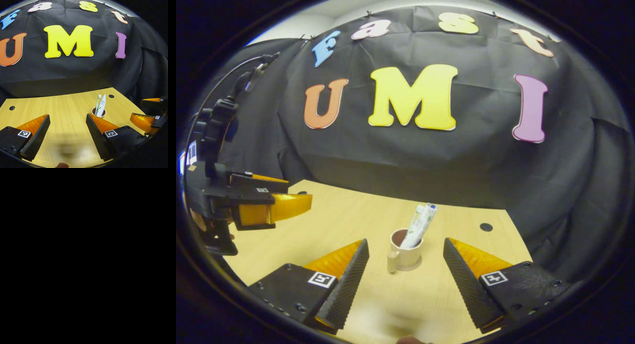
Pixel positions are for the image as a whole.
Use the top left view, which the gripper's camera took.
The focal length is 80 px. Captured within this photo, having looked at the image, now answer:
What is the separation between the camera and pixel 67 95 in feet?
1.637

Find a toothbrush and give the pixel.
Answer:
(97, 106)

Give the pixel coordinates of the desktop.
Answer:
[60, 105]

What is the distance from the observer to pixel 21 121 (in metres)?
0.231

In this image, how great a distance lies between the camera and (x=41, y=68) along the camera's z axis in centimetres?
34.7

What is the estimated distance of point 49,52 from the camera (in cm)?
32.3

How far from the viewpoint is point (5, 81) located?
0.834 ft

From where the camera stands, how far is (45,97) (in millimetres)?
444
